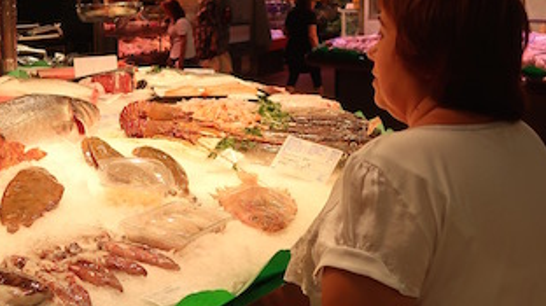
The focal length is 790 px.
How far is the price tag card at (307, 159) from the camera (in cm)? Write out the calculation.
Edge pixels: (277, 152), (336, 169)
Physical size ≈ 21.1 cm
Apparent size = √((336 − 277)² + (169 − 152)²) = 61 px
Depth = focal length × physical size ÷ apparent size = 790 × 21.1 ÷ 61 = 273.3 cm
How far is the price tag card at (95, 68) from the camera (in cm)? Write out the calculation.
Edge pixels: (72, 68), (118, 62)
Physical size ≈ 26.4 cm
Apparent size = √((118 − 72)² + (68 − 62)²) = 46 px
Depth = focal length × physical size ÷ apparent size = 790 × 26.4 ÷ 46 = 453.4 cm
